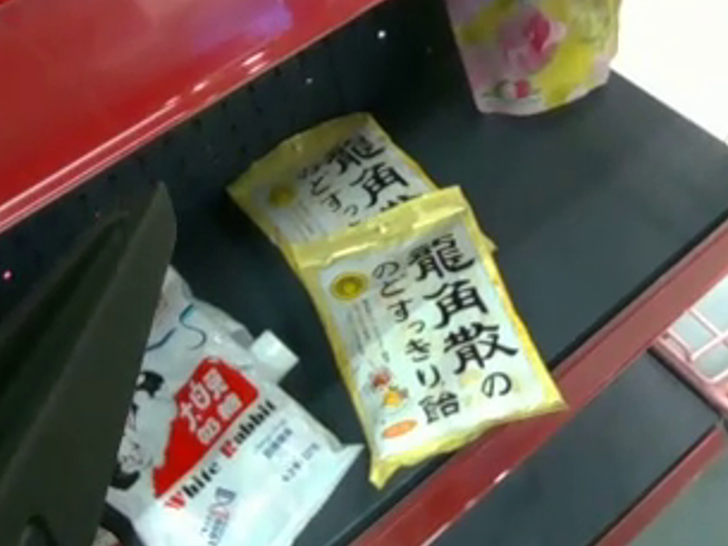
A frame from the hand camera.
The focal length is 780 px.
Prompt: What's the camera depth reading for pixel x=700, y=346? Report lengths in centimetres.
Response: approx. 96.9 cm

Prompt: i need the depth for pixel x=60, y=141
Report lengths in centimetres.
Response: approx. 16.5 cm

Prompt: Pixel x=700, y=311 or pixel x=32, y=523, farther from camera?
Response: pixel x=700, y=311

Prompt: For the log: distance between pixel x=576, y=327 and pixel x=32, y=523? Report lengths in centimetres.
Response: approx. 49.8 cm

Prompt: Could you estimate how far pixel x=576, y=327 is from the camera? Report lengths in centimetres.
Response: approx. 54.6 cm

Prompt: If you measured from the camera, would pixel x=667, y=132 or pixel x=146, y=10 be closer?
Response: pixel x=146, y=10

Prompt: What's the length of the vector from pixel x=700, y=311 to pixel x=146, y=10? Report lengths in centimetres.
Response: approx. 99.4 cm

